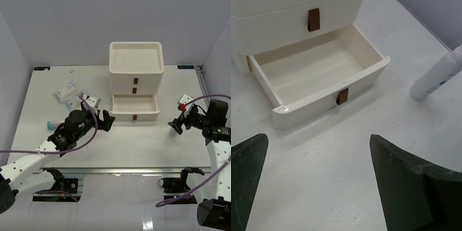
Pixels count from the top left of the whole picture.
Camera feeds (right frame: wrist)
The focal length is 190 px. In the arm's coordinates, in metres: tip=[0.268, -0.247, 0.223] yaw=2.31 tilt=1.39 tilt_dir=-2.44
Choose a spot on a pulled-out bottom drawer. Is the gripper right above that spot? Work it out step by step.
Pulled-out bottom drawer: pixel (318, 72)
Where the gripper would land: (295, 182)
Gap right in the picture: about 0.032 m
Gap up in the picture: about 0.240 m
Picture right, in the arm's axes = (cos(yaw), sin(yaw)) = (cos(2.31), sin(2.31)) = (-0.674, 0.739)
Picture up, in the arm's axes = (-sin(yaw), cos(yaw)) = (-0.739, -0.674)
Move = gap right * picture right + gap up * picture up = 0.032 * (-0.674, 0.739) + 0.240 * (-0.739, -0.674) = (-0.199, -0.138) m
Target = tip + move = (0.268, -0.247) + (-0.199, -0.138) = (0.069, -0.385) m
Distance to move = sqrt((-0.199)^2 + (-0.138)^2) = 0.242 m
Lined up (within 0.02 m)? 0.242 >= 0.02, so no
